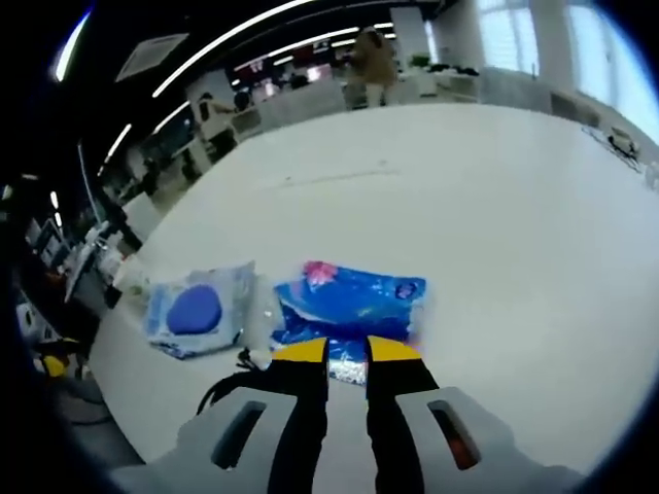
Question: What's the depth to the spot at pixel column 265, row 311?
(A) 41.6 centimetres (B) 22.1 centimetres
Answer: (B)

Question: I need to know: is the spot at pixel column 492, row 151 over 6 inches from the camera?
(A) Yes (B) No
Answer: (A)

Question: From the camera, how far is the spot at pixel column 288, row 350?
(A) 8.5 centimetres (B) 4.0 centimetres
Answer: (A)

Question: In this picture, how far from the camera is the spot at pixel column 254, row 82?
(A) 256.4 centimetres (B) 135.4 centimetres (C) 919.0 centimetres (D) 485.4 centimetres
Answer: (A)

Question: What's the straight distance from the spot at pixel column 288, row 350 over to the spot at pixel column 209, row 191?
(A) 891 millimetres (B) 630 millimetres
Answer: (B)

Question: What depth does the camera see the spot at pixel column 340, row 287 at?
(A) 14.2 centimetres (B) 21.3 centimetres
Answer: (B)

